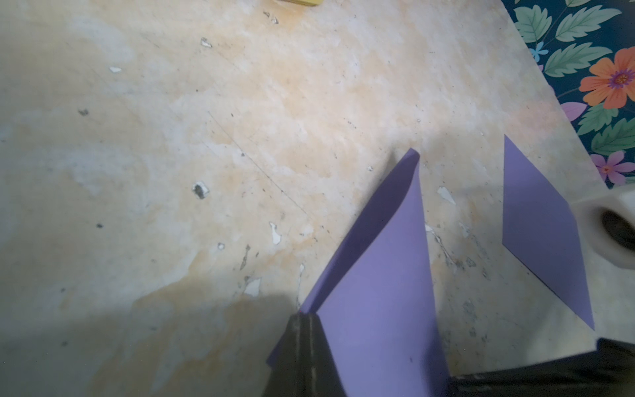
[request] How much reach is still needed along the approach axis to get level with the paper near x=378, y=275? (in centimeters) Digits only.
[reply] 2.1
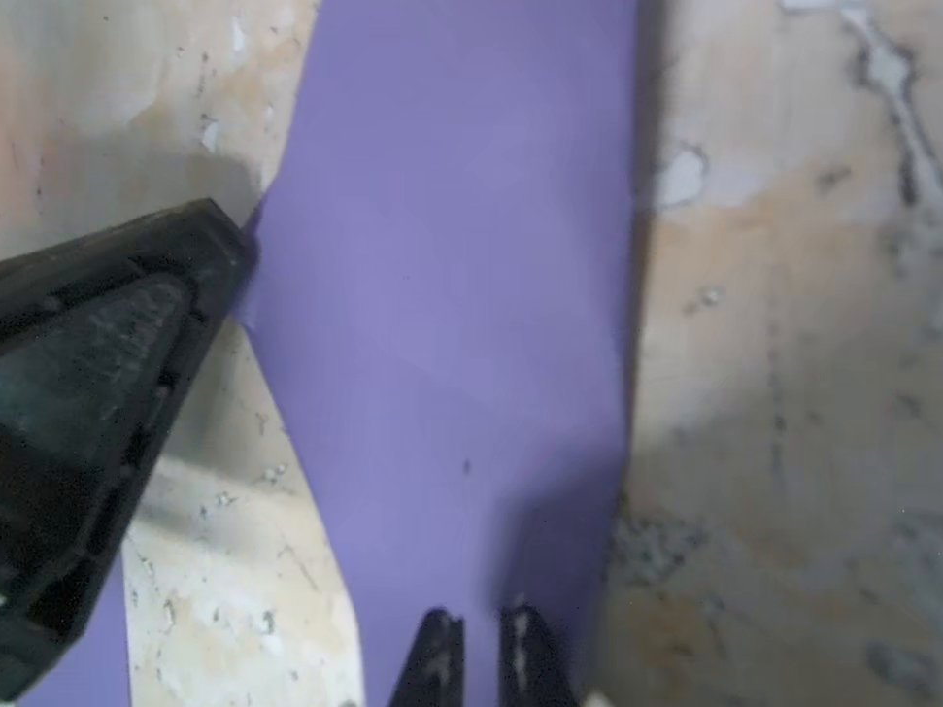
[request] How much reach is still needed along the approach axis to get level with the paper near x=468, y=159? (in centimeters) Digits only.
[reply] 3.3
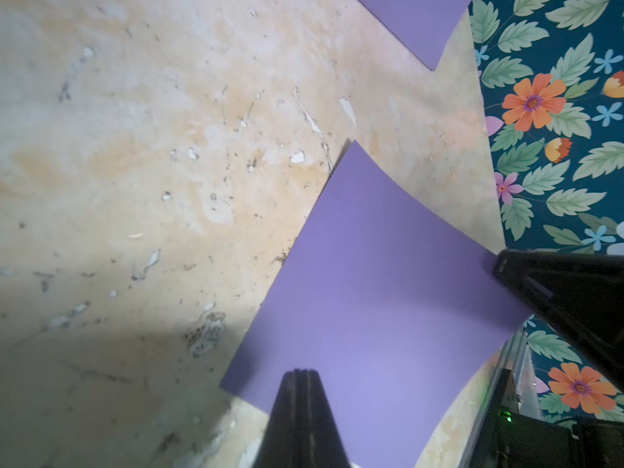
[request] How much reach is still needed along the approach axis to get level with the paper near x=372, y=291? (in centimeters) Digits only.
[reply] 5.8
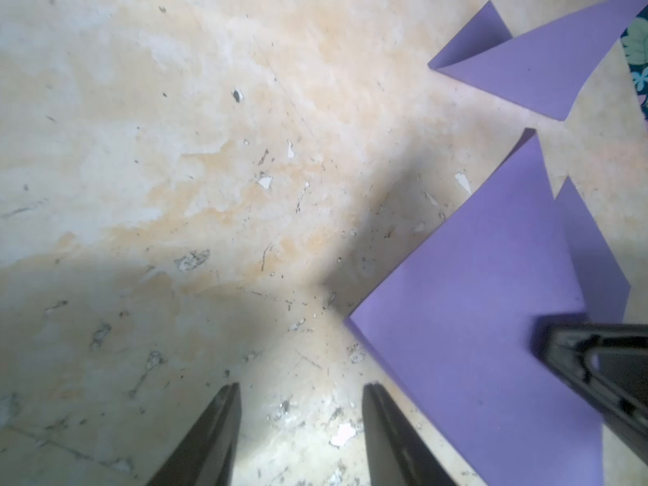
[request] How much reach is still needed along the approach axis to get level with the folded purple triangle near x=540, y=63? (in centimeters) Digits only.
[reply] 20.9
